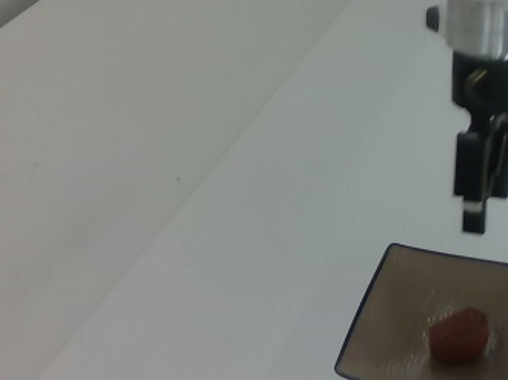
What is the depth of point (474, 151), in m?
0.81
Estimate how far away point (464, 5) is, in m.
0.80
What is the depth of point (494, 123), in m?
0.84
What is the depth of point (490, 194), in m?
0.95
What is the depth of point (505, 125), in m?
0.88
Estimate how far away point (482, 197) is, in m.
0.84
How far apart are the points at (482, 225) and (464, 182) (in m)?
0.04
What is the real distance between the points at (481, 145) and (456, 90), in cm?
6.4
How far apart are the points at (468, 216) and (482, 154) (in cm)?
6.9
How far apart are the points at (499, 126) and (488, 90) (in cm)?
5.0
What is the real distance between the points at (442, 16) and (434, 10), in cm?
2.8
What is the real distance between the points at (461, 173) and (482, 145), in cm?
3.2
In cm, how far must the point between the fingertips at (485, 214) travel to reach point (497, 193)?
4.3
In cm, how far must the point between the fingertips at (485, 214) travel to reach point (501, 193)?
4.4
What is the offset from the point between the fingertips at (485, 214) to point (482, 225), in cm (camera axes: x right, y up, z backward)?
-1.0, -0.9, 5.0
